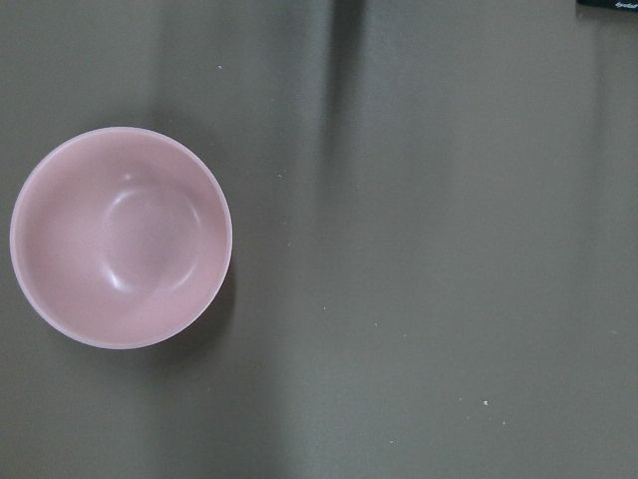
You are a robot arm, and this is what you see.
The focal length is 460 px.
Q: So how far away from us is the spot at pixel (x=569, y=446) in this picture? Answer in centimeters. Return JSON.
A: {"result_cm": 34}
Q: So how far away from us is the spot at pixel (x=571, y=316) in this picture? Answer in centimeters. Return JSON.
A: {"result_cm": 34}
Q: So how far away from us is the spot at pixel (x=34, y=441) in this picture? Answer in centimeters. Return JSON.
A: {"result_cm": 33}
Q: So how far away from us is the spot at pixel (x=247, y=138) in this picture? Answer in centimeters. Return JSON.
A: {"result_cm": 34}
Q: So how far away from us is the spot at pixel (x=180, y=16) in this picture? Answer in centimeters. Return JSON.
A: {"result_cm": 34}
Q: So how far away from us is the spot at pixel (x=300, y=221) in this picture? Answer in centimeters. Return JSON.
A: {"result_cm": 34}
